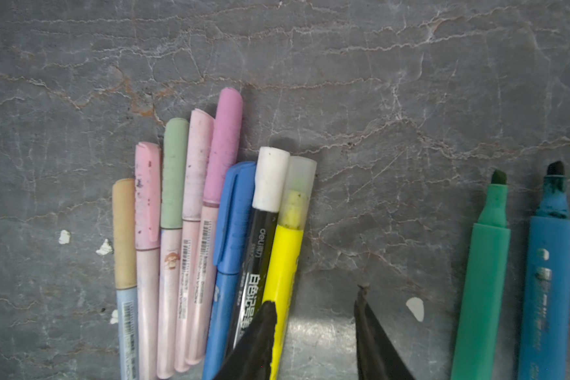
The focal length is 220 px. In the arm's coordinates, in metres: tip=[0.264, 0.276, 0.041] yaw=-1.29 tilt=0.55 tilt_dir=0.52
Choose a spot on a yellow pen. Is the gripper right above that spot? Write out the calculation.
Yellow pen: pixel (284, 257)
Spot straight below the gripper: (317, 287)
Gap right in the picture ≈ -0.016 m
Gap up in the picture ≈ 0.018 m
Picture right, in the arm's axes = (cos(yaw), sin(yaw)) = (cos(-1.29), sin(-1.29)) = (0.277, -0.961)
Picture up, in the arm's axes = (-sin(yaw), cos(yaw)) = (0.961, 0.277)
Move = gap right * picture right + gap up * picture up = -0.016 * (0.277, -0.961) + 0.018 * (0.961, 0.277) = (0.013, 0.020) m
New position = tip + move = (0.264, 0.276) + (0.013, 0.020) = (0.277, 0.296) m
Distance to move = sqrt(0.013^2 + 0.020^2) = 0.024 m
Lined up (within 0.02 m)? 0.024 >= 0.02, so no
